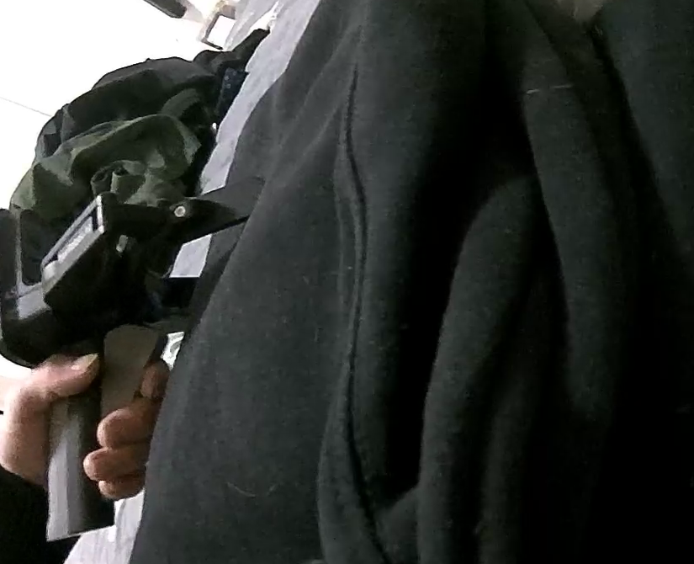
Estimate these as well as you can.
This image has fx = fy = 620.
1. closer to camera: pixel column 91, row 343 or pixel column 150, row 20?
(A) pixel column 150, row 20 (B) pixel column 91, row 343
B
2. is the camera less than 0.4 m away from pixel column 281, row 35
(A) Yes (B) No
B
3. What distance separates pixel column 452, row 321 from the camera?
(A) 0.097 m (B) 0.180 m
A
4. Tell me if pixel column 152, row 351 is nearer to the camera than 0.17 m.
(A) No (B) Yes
A
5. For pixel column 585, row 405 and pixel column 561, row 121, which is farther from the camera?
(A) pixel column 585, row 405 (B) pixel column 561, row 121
B
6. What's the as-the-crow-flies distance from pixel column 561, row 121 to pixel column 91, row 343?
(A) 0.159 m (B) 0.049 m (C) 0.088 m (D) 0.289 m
D
